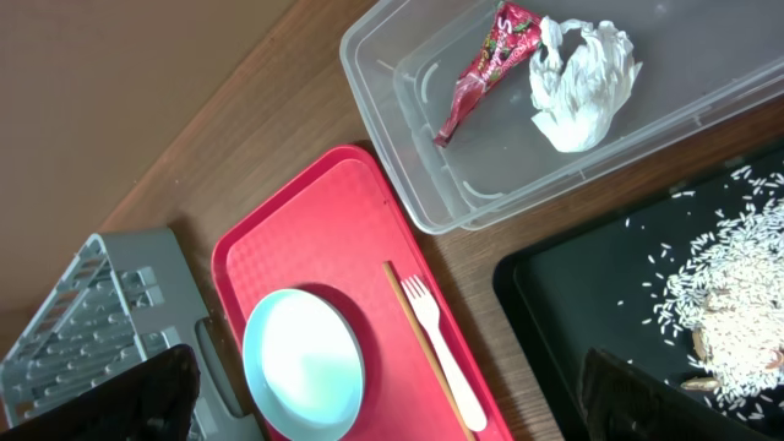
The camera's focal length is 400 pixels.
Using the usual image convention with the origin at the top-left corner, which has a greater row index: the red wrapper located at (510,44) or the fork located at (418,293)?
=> the fork
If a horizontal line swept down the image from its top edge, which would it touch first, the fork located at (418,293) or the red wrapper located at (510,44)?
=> the red wrapper
